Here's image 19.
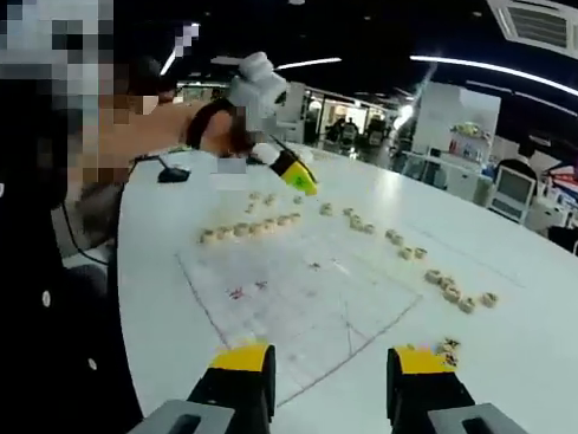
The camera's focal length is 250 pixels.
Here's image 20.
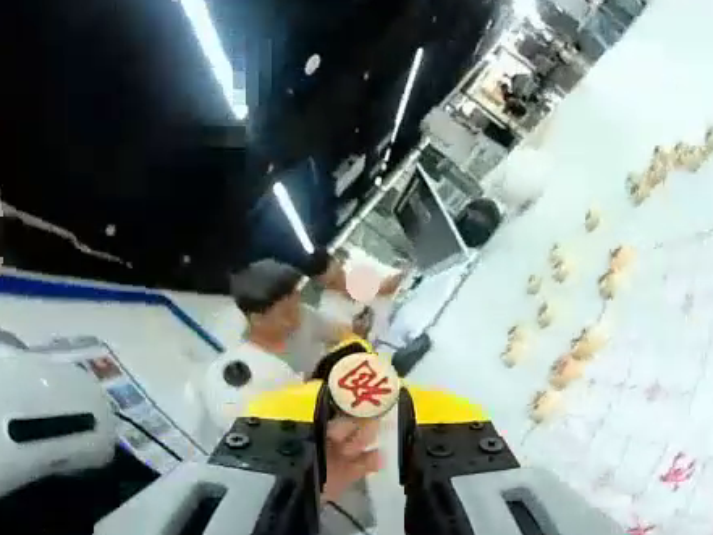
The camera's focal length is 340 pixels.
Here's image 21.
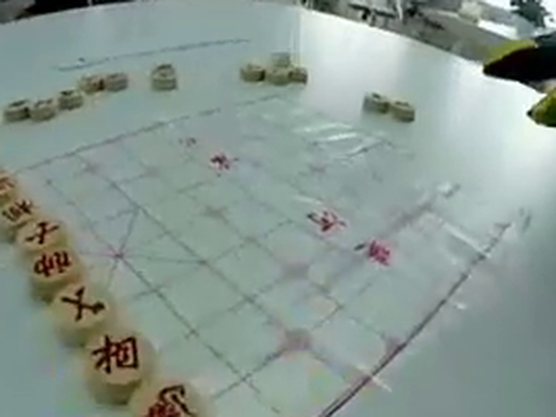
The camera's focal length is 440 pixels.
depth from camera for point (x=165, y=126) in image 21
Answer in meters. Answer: 0.339 m
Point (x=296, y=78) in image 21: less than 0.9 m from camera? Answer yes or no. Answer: yes
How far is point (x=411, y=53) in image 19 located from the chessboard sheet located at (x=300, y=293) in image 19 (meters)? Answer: 4.672 m
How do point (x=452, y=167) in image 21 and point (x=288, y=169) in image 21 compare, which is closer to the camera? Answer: point (x=288, y=169) in image 21
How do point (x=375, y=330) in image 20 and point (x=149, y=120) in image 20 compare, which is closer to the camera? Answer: point (x=375, y=330) in image 20
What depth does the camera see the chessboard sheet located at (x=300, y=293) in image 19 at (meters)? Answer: 0.292 m
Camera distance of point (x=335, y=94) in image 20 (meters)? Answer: 3.617 m
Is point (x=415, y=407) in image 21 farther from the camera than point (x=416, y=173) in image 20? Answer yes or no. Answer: no
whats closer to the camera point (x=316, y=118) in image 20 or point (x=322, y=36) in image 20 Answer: point (x=322, y=36) in image 20
